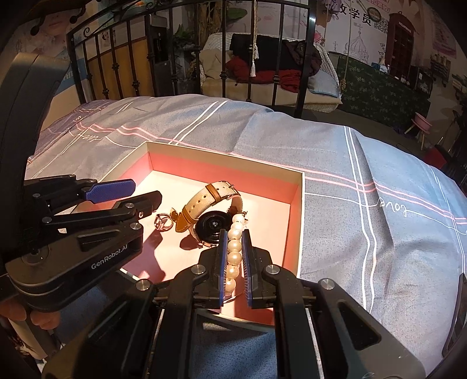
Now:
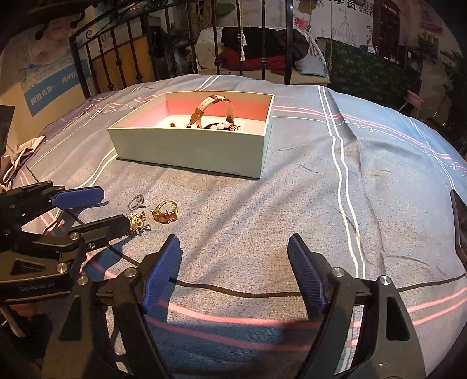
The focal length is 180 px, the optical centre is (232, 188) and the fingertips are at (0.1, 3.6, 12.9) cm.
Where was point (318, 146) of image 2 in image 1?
[350, 267]
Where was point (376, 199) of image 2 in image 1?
[391, 328]
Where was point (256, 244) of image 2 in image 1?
out of view
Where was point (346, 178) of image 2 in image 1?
[370, 308]
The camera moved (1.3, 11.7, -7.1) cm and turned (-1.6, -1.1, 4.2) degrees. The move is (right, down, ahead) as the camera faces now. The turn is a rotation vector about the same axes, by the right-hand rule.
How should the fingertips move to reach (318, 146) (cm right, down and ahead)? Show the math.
In image 1: (350, 267)
Lens distortion: too large to triangulate
Estimated depth ≈ 21.0 cm
Right of the camera ≈ 11.1 cm
Down from the camera ≈ -5.4 cm
From the fingertips = (right, down, depth) - fingertips = (11.1, -5.4, 21.0) - (0.1, 3.6, 12.9) = (11.0, -9.0, 8.1) cm
Between the fingers? no
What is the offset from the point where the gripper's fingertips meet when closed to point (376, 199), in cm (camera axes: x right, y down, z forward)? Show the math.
In image 1: (391, 328)
Lens distortion: too large to triangulate
Estimated depth ≈ 15.0 cm
Right of the camera ≈ 15.6 cm
Down from the camera ≈ 1.2 cm
From the fingertips = (right, down, depth) - fingertips = (15.6, 1.2, 15.0) - (0.1, 3.6, 12.9) = (15.5, -2.4, 2.1) cm
Between the fingers? no
